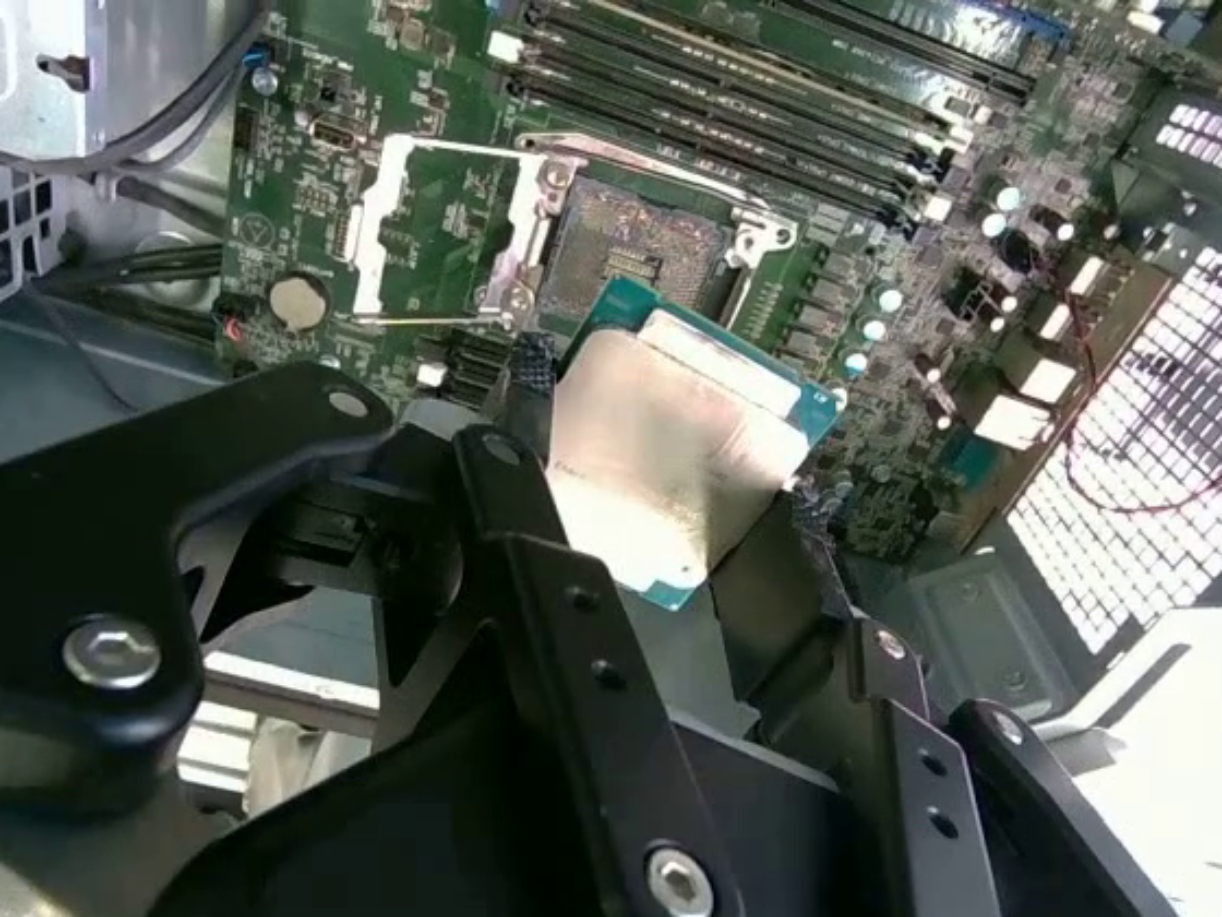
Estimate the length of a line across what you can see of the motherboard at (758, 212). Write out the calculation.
True size ~ 28.1 cm
Edge pixels: (266, 61), (1050, 302)
Apparent size = sqrt((1050 - 266)**2 + (302 - 61)**2) = 820 px
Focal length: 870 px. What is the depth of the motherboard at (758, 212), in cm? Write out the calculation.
Distance from the camera = focal length * true size / apparent size = 870 * 28.1 / 820 = 29.8 cm
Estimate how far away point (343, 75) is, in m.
0.28
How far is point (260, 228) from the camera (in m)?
0.31
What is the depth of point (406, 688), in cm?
10.3
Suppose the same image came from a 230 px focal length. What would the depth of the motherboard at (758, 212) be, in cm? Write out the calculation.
Distance from the camera = focal length * true size / apparent size = 230 * 28.1 / 820 = 7.9 cm
